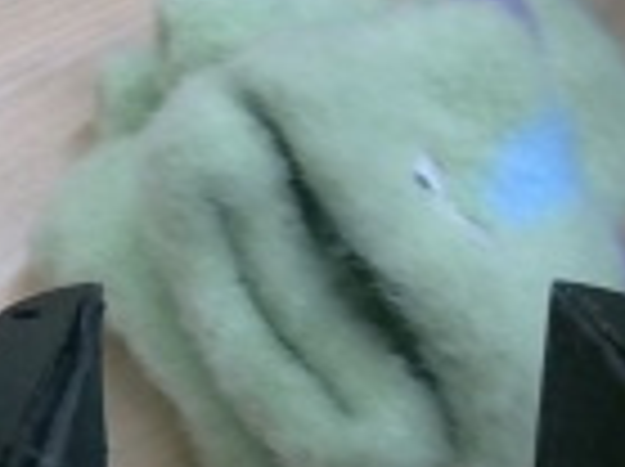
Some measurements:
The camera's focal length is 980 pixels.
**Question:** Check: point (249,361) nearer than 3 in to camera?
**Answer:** no

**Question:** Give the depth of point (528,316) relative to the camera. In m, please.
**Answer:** Maybe 0.121 m.

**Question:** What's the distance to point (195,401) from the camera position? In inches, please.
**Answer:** It's roughly 5.6 in from the lens.

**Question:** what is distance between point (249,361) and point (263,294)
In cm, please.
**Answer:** My estimate is 1.1 cm.

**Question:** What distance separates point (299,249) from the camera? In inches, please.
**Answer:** That's 4.6 in.

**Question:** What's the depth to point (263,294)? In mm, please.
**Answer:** Depth: 117 mm.

